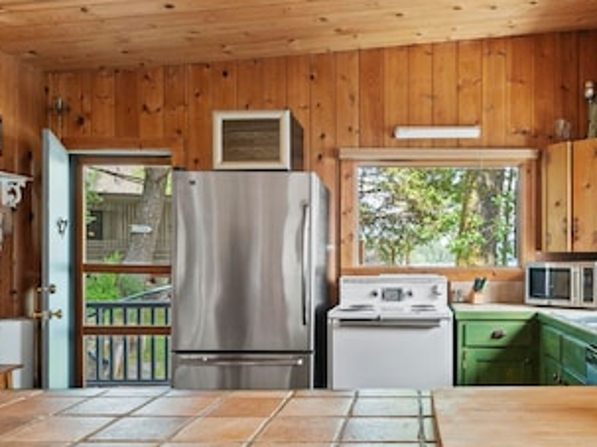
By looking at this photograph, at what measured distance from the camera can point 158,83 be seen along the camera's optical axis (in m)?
4.29

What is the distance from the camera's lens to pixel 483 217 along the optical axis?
400 cm

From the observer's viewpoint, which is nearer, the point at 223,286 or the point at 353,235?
the point at 223,286

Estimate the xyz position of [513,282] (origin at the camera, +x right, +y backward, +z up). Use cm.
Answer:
(146, -389, -40)

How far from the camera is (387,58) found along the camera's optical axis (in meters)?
4.08

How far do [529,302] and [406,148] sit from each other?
130cm

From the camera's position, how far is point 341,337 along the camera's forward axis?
131 inches

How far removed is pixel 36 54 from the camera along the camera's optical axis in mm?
4064

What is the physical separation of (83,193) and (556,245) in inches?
124

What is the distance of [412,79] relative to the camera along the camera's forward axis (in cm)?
405

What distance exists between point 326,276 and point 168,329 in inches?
45.1

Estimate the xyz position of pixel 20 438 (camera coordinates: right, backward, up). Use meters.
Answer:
(-0.45, -1.09, -0.36)

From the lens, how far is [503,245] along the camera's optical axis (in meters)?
3.95

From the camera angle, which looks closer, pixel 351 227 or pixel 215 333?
pixel 215 333

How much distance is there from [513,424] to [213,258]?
8.61ft

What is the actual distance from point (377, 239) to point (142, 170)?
168cm

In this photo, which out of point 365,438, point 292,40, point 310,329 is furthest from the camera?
point 292,40

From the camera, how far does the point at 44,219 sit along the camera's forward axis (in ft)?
12.9

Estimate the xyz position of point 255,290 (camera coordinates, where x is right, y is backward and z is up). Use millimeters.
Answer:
(-214, -3344, -368)

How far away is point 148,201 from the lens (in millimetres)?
4436

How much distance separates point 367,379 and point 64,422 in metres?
2.29

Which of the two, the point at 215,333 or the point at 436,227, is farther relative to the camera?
the point at 436,227

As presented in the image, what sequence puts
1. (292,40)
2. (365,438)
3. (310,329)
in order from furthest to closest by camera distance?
(292,40)
(310,329)
(365,438)
